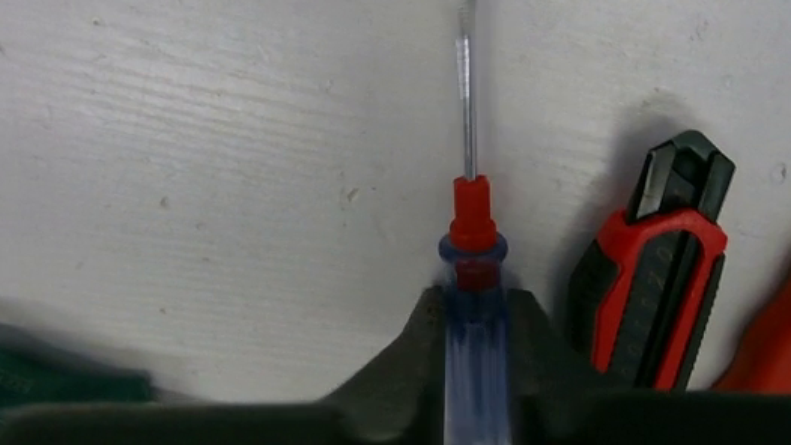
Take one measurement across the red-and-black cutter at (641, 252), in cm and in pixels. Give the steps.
Physical span ≈ 2.8 cm
Opposite edges: (596, 238), (719, 277)
Span in the image = √((719 - 596)² + (277 - 238)²) = 129 px
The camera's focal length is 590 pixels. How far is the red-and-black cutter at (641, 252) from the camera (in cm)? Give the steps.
Depth = focal length × physical span / span in the image = 590 × 2.8 / 129 = 12.8 cm
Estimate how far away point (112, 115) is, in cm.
12.5
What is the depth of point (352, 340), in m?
0.15
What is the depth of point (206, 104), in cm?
12.5
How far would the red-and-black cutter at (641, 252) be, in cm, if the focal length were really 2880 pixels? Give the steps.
Depth = focal length × physical span / span in the image = 2880 × 2.8 / 129 = 62.5 cm
